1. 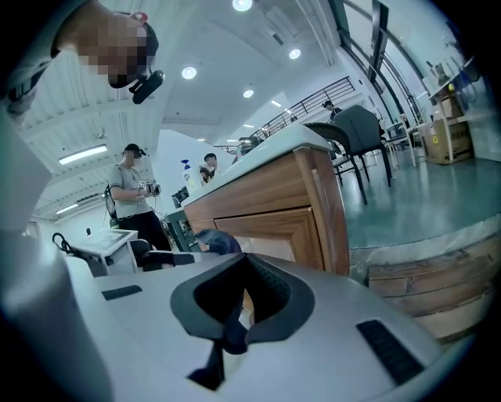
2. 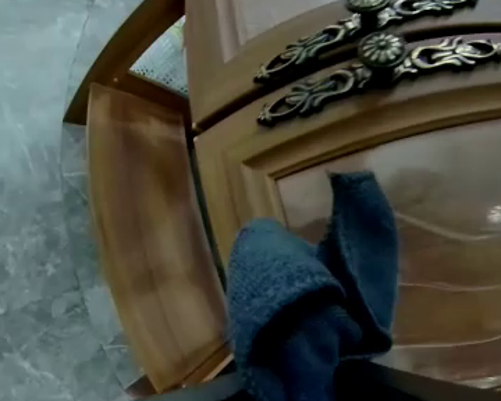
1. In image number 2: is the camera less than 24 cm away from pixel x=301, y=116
Yes
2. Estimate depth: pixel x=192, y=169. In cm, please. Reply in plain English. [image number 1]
The camera sees pixel x=192, y=169 at a depth of 53.6 cm.
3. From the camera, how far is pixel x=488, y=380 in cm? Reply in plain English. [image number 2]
The distance between the camera and pixel x=488, y=380 comes out to 4.0 cm.
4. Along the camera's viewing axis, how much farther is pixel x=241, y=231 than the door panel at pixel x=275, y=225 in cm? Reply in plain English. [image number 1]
The additional distance from the camera to pixel x=241, y=231, beyond the door panel at pixel x=275, y=225, is 7.4 cm.
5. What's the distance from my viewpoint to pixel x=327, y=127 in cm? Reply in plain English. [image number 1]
In camera coordinates, pixel x=327, y=127 has a depth of 50.8 cm.
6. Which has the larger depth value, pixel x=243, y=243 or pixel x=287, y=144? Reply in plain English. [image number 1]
Given pixel x=243, y=243 and pixel x=287, y=144, the farther one from the lens is pixel x=243, y=243.
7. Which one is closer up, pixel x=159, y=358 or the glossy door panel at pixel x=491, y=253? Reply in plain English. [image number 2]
Depth-wise, of pixel x=159, y=358 and the glossy door panel at pixel x=491, y=253, the nearer is the glossy door panel at pixel x=491, y=253.
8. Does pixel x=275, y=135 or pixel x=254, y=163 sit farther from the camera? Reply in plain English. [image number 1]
In terms of distance to the camera, between pixel x=275, y=135 and pixel x=254, y=163 the larger belongs to pixel x=254, y=163.
